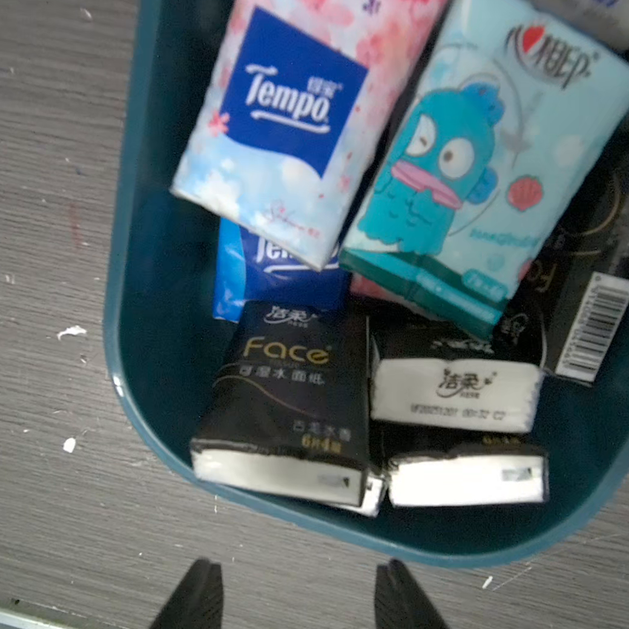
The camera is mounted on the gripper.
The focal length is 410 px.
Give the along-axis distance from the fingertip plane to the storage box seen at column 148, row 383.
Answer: 5.6 centimeters
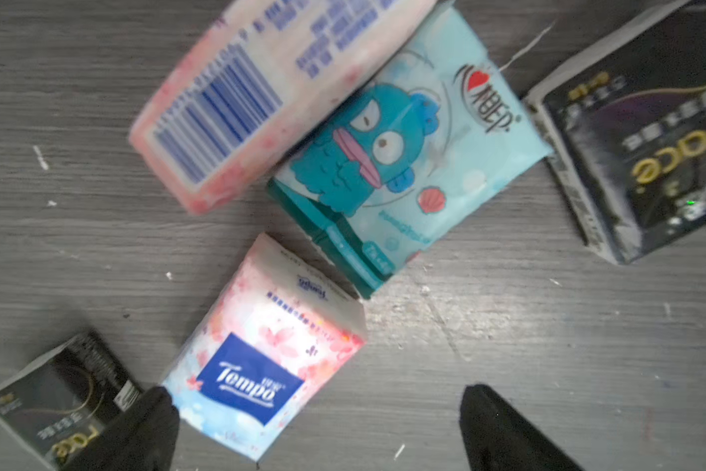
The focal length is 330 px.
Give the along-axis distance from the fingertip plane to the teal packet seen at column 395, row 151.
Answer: 3.3 centimeters
